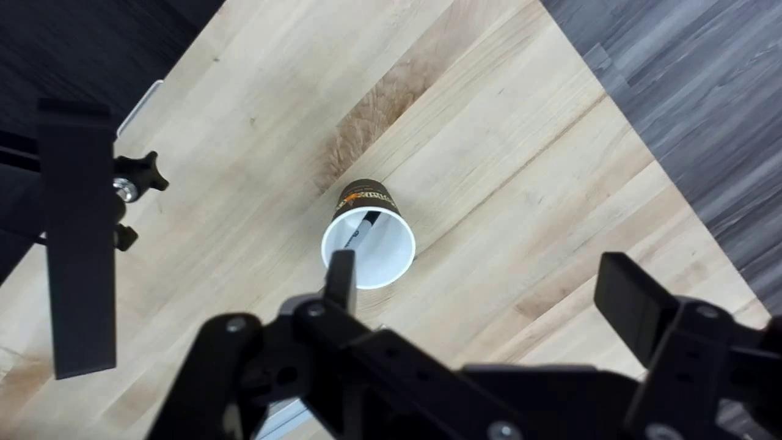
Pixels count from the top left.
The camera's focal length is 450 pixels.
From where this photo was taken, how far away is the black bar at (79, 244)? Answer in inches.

10.2in

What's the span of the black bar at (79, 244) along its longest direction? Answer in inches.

6.6in

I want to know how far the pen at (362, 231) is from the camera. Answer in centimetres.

45.7cm

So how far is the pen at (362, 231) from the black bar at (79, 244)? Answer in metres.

0.249m

